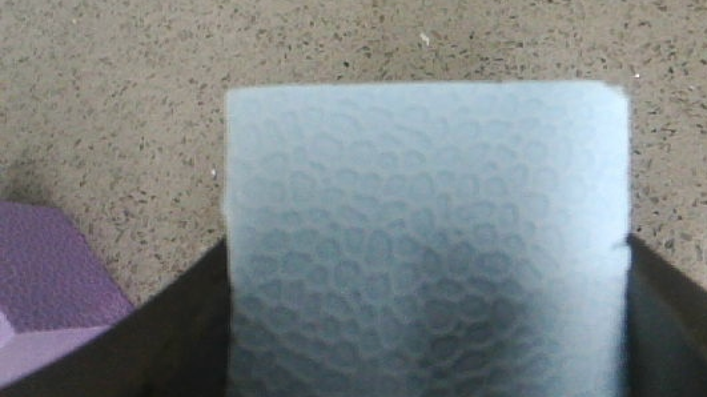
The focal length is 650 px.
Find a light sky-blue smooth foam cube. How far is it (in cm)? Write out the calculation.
Pixel: (430, 257)
Endpoints: (231, 275), (626, 271)
Apparent size = √((626 − 231)² + (275 − 271)²) = 395 px
Real size ≈ 5.7 cm
Distance from the camera = focal length × real size ÷ apparent size = 650 × 5.7 ÷ 395 = 9.4 cm
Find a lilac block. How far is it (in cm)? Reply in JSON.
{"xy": [60, 297], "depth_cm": 21.4}
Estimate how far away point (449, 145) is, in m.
0.09
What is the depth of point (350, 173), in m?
0.09
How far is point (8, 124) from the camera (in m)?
0.28
